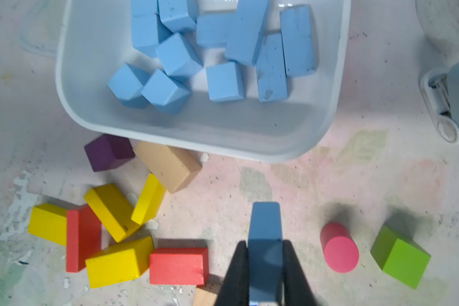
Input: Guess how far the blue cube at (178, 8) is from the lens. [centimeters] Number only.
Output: 21.7
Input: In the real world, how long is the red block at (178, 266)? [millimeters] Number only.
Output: 62
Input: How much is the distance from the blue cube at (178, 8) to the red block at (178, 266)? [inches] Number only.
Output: 9.7
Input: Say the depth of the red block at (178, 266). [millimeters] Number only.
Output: 223
